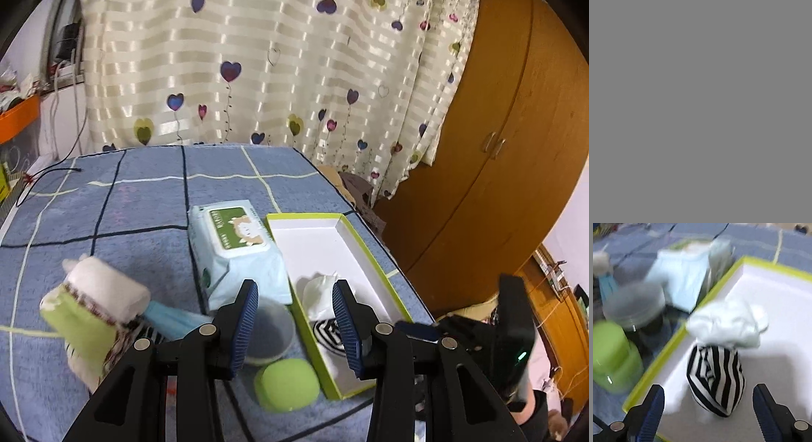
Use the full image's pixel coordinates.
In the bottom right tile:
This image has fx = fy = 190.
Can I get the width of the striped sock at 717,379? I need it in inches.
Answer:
About 2.1 inches.
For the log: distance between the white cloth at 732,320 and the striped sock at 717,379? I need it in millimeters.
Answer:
About 53 millimeters.
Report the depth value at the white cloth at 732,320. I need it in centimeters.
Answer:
About 16.5 centimeters.
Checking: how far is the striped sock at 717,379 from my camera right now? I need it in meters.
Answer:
About 0.157 meters.
